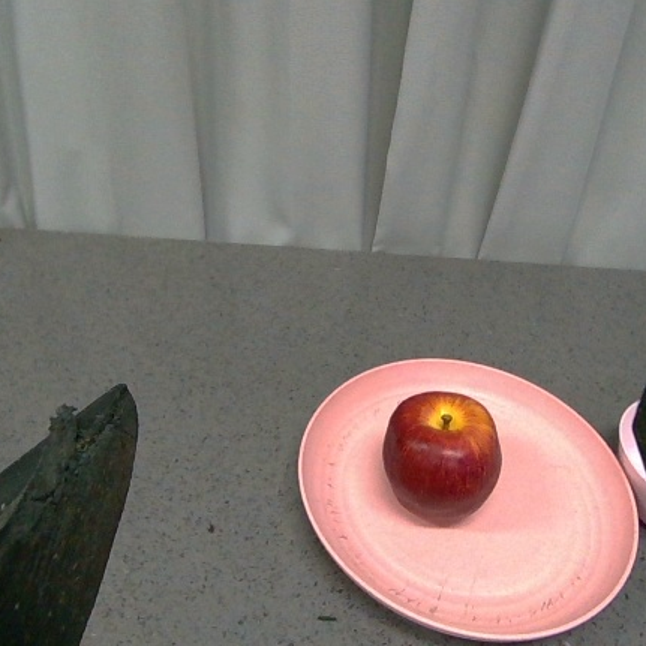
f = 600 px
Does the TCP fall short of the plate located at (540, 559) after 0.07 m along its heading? yes
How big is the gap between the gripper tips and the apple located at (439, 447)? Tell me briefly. approx 0.278 m
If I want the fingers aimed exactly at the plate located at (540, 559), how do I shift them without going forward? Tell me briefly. The offset is 0.128 m right and 0.270 m down.
